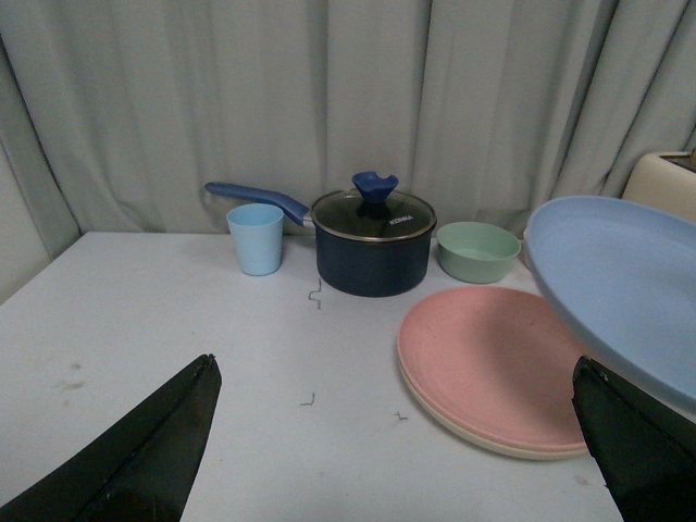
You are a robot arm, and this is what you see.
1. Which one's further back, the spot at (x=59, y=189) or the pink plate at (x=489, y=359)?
The spot at (x=59, y=189) is further away.
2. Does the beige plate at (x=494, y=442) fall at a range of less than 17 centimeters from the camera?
nope
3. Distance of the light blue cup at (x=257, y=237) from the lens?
Its depth is about 57 centimeters.
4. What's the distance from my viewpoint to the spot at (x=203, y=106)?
About 59 centimeters.
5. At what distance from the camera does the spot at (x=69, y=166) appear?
Roughly 63 centimeters.
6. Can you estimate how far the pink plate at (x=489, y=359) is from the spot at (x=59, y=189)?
approx 65 centimeters
